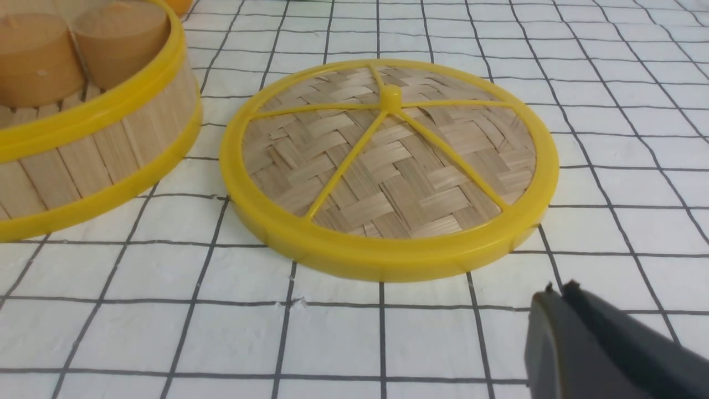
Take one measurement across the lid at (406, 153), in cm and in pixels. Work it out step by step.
Physical size ≈ 19.1 cm
Edges: (243, 138), (535, 165)
Size in pixels = √((535 - 243)² + (165 - 138)²) = 293 px
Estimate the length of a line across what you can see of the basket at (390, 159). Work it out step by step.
Physical size ≈ 21.1 cm
Edges: (221, 170), (558, 170)
Size in pixels = 558 - 221 = 337 px
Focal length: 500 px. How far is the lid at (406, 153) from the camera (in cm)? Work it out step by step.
Depth = focal length · physical size / size in pixels = 500 · 19.1 / 293 = 32.6 cm
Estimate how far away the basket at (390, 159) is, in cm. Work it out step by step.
Depth = focal length · physical size / size in pixels = 500 · 21.1 / 337 = 31.3 cm
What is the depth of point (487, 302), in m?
0.267
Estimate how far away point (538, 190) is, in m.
0.301
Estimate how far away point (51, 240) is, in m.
0.303
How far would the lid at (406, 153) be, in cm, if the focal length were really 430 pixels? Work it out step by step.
Depth = focal length · physical size / size in pixels = 430 · 19.1 / 293 = 28.0 cm
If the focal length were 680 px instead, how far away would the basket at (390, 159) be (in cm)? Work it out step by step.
Depth = focal length · physical size / size in pixels = 680 · 21.1 / 337 = 42.6 cm
